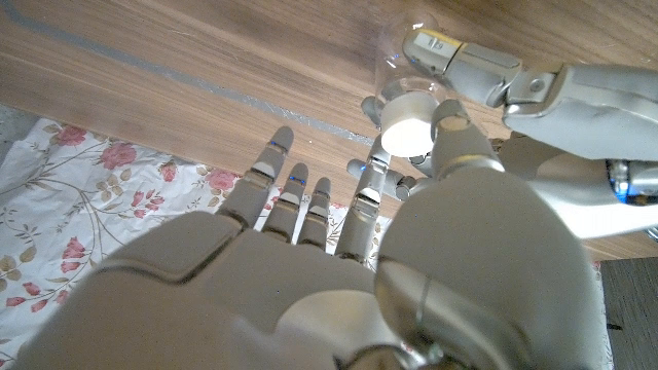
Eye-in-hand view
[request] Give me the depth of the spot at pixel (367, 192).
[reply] Its depth is about 5.4 in.
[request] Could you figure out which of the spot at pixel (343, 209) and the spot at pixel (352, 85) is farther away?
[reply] The farther one is the spot at pixel (343, 209).
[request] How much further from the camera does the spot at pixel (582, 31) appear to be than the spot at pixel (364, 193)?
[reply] by 2.0 in
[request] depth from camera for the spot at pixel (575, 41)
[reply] About 7.7 in from the camera.
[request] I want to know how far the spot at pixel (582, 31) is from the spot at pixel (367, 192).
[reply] About 8.9 in.
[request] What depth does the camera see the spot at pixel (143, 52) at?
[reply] Somewhere near 10.8 in.
